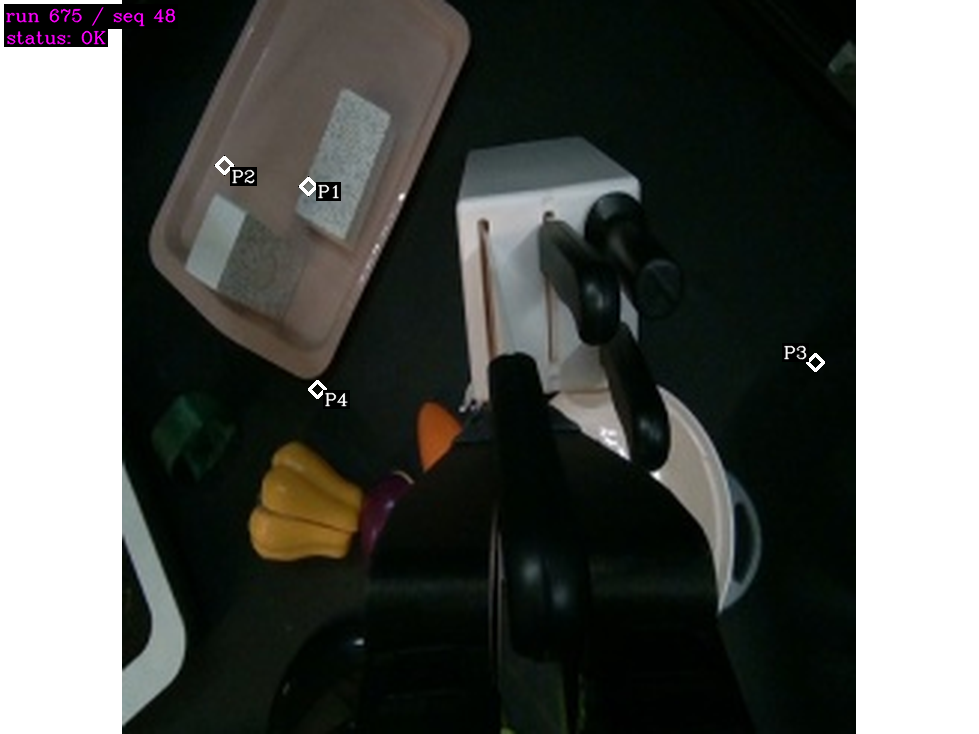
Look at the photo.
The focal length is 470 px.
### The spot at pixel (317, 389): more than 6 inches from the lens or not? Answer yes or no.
yes

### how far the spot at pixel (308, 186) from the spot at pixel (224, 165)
3.4 inches

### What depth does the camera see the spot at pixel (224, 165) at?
13.3 inches

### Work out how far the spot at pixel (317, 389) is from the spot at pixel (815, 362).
12.9 inches

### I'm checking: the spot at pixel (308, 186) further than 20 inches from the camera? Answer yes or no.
no

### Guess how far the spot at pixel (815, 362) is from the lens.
11.7 inches

